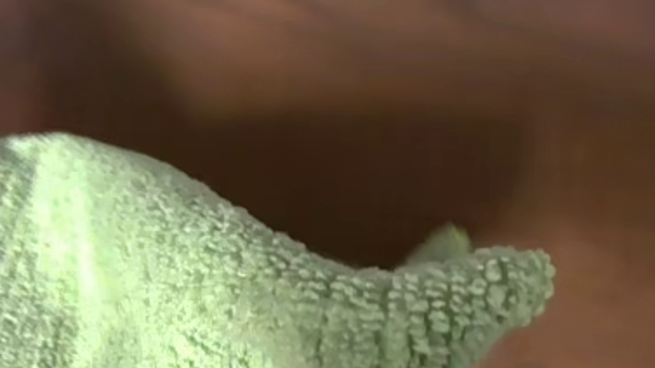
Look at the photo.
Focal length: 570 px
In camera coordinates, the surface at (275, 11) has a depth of 0.342 m.
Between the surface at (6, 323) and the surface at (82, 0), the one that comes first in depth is the surface at (6, 323).
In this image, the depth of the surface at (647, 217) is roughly 0.279 m.
